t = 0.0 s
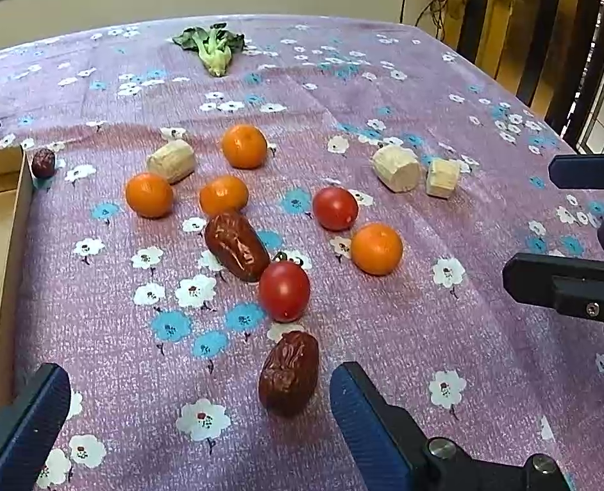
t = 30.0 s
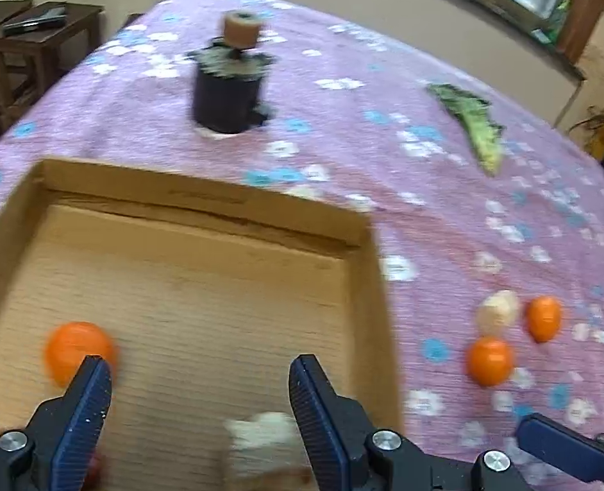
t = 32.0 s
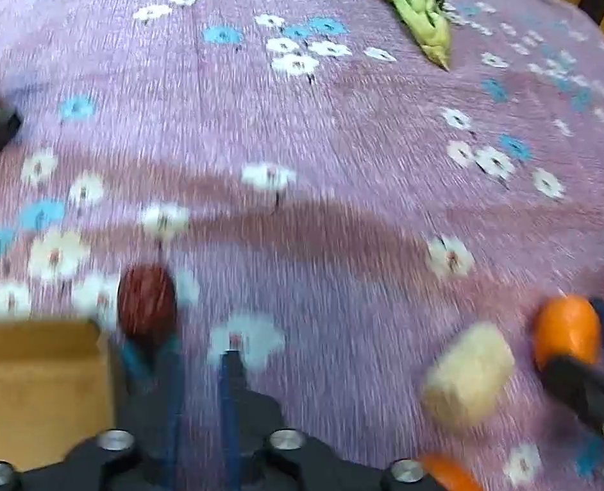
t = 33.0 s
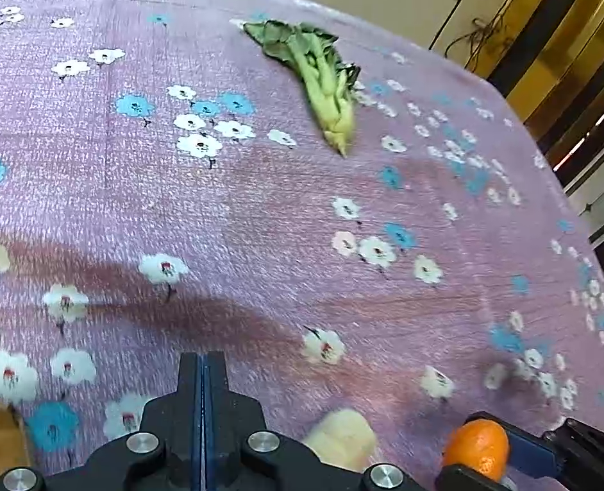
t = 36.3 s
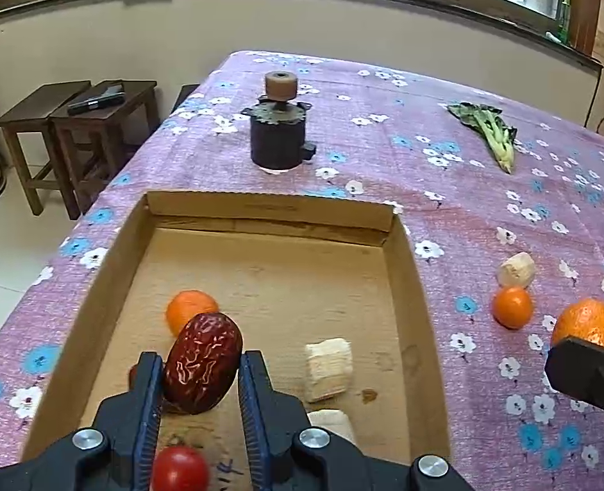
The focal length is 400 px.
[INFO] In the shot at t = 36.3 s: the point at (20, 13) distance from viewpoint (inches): 44.7
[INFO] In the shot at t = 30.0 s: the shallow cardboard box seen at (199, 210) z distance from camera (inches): 8.8
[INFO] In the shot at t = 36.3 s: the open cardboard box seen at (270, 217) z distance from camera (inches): 12.3
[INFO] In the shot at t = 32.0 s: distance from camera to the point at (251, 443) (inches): 3.2
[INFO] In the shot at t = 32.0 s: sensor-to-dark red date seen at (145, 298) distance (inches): 4.9
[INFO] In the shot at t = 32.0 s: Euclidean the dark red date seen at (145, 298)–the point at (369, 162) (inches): 4.8
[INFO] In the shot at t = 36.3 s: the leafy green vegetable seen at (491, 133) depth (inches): 20.1
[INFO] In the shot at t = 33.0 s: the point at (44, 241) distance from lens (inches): 6.0
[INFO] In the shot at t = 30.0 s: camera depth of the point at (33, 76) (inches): 45.8
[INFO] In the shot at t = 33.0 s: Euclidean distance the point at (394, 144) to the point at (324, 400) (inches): 9.5
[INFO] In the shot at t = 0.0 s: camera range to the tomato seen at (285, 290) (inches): 8.2
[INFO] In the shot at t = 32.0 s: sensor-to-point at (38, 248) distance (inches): 5.5
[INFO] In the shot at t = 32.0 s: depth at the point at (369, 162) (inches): 7.4
